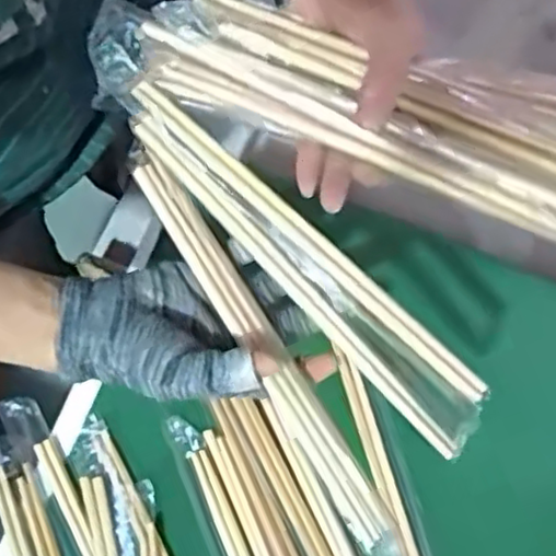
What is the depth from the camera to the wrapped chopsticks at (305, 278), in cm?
38.1
